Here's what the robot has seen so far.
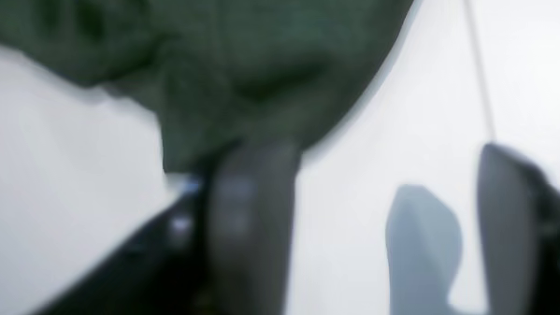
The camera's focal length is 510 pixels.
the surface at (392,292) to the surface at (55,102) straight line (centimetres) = 20
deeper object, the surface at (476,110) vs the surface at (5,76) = surface at (5,76)
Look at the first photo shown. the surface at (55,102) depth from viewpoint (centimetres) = 29
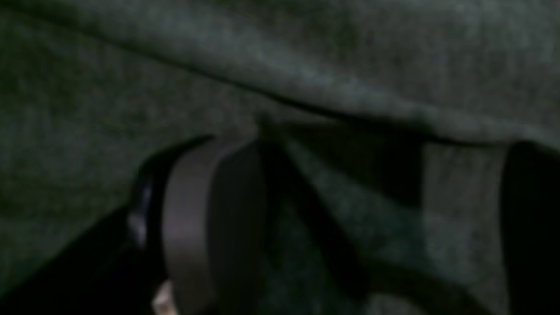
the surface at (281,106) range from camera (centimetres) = 11
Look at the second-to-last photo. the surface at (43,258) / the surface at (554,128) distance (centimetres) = 27
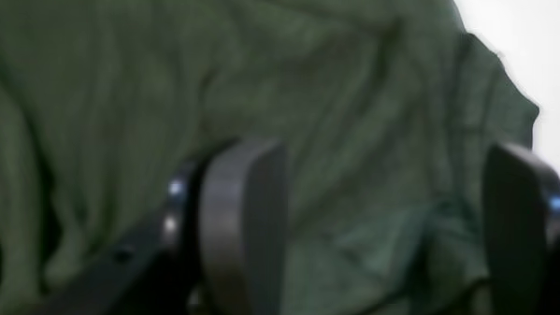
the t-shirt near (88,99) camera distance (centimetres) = 28
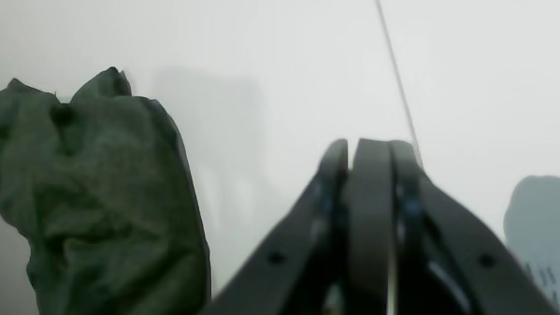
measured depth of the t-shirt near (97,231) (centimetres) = 34
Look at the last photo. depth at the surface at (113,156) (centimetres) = 34
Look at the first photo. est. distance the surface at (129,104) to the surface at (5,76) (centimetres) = 10
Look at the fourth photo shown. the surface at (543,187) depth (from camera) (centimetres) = 16
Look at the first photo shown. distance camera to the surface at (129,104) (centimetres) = 25
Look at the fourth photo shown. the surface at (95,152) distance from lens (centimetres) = 35
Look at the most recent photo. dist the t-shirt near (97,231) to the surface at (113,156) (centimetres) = 5
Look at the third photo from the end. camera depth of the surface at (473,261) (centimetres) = 11
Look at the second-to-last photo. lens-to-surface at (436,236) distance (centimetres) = 19
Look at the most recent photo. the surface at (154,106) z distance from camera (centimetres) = 34
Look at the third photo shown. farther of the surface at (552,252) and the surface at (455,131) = surface at (455,131)
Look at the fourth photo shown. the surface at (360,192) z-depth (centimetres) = 9
